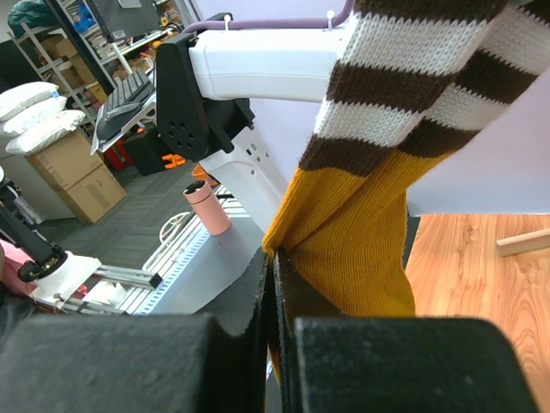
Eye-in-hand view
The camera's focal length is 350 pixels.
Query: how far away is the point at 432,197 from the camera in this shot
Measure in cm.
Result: 68.8 centimetres from the camera.
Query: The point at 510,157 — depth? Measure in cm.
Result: It's roughly 57.1 centimetres from the lens.
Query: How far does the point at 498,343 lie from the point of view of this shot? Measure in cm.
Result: It's 3.2 centimetres away.
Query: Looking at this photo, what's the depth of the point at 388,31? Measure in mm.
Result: The point at 388,31 sits about 99 millimetres away.
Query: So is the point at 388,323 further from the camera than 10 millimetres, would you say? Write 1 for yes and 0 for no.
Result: 1
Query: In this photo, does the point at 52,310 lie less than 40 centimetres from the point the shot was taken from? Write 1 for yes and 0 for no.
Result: 0
